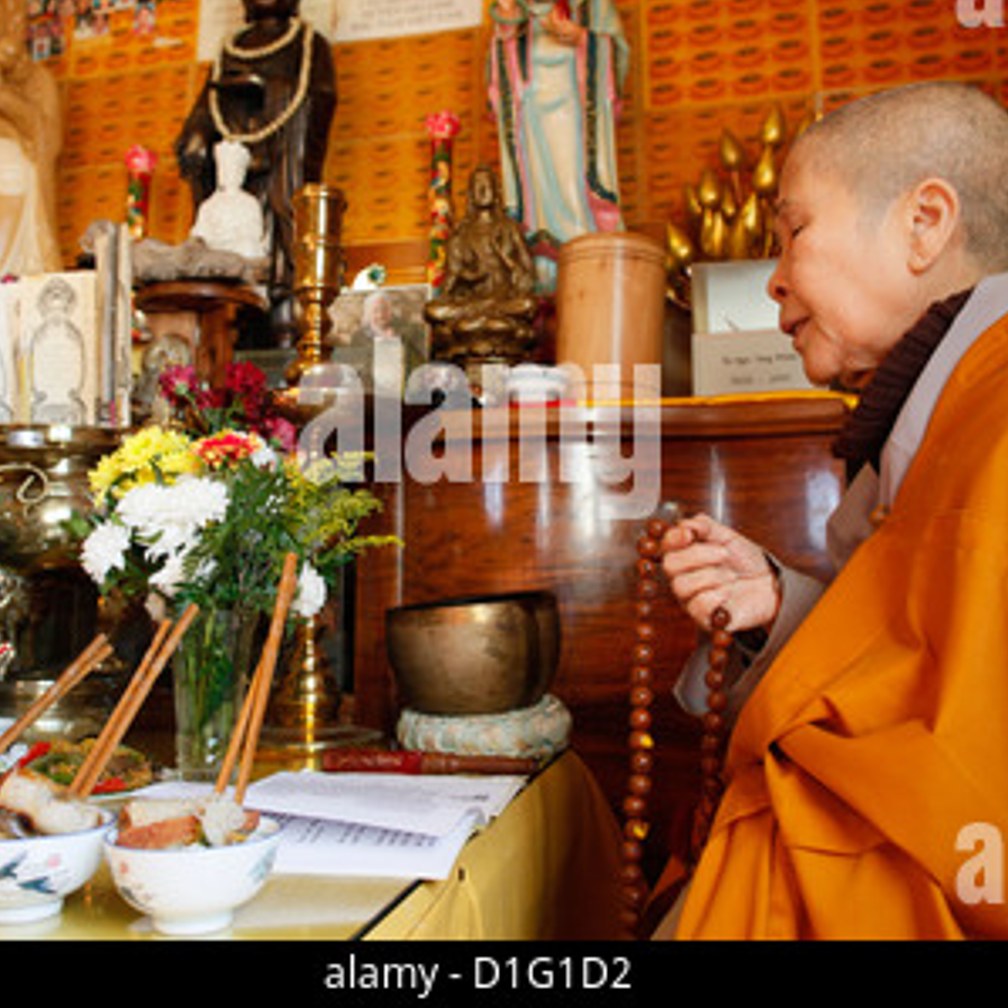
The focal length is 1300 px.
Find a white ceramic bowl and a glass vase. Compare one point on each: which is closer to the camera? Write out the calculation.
White ceramic bowl: at (193, 881), depth ≈ 74.0 cm
Glass vase: at (210, 686), depth ≈ 111.2 cm
Compare the depths: 74.0 < 111.2
Closer to the camera: white ceramic bowl
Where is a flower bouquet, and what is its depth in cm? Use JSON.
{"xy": [220, 534], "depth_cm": 108.6}
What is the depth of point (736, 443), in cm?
141.3
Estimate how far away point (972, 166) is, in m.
1.01
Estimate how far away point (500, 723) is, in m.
1.17
